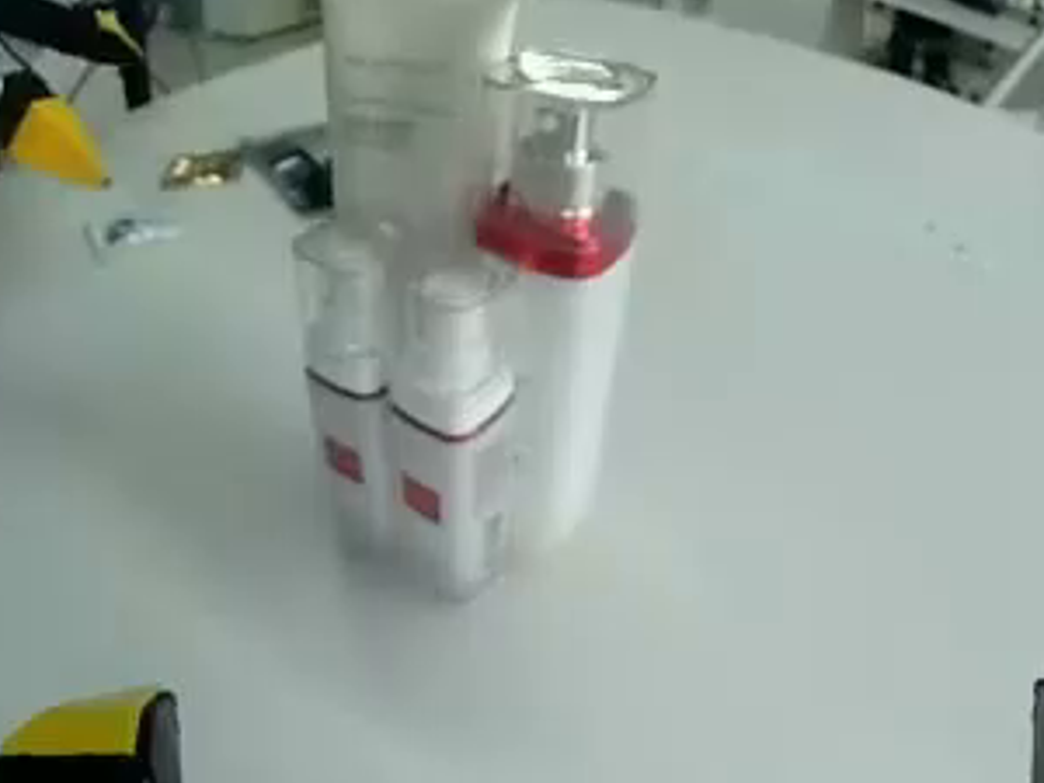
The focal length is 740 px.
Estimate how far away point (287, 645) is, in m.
0.22
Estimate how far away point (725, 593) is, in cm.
25.7
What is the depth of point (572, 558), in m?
0.26
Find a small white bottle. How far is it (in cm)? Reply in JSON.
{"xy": [450, 405], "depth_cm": 18.6}
